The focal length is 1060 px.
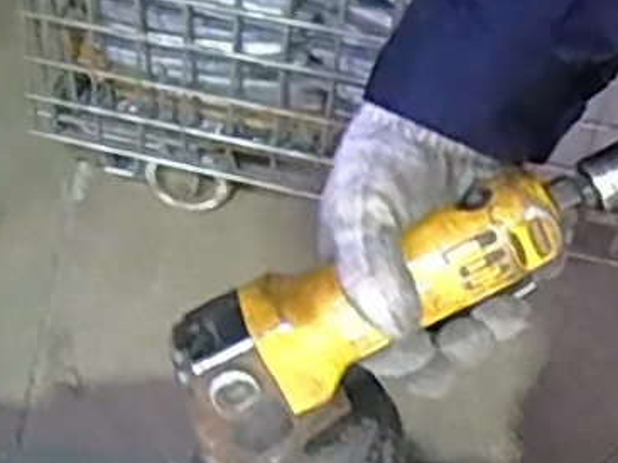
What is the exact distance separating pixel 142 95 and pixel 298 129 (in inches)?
7.50

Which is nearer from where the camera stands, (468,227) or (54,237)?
(468,227)

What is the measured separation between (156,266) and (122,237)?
0.07 meters

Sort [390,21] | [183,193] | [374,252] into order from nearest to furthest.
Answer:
[374,252]
[390,21]
[183,193]

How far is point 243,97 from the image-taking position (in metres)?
1.21

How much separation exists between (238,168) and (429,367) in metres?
0.91

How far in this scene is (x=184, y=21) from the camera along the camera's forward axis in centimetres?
117.4

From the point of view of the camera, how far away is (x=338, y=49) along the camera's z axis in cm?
115.6

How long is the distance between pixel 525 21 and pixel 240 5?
0.73 metres

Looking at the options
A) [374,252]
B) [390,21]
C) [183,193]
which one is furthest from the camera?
[183,193]

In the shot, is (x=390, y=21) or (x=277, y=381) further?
(x=390, y=21)

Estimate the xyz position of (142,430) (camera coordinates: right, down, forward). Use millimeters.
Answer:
(-196, 234, 1235)

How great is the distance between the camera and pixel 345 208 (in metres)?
0.42

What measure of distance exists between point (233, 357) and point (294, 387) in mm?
28

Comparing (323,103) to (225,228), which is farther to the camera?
(225,228)

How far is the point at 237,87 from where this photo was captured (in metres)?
1.20

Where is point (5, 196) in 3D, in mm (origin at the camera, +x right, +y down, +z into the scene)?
(-426, -49, 1469)

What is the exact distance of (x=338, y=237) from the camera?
1.379ft

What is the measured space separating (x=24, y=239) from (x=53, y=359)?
0.759 ft

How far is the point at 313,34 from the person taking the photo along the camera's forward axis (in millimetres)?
1151

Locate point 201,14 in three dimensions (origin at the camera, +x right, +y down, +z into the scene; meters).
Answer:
(-0.114, -0.229, 1.130)

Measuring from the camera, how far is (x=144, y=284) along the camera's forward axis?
1.34m

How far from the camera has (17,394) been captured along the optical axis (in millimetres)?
1251
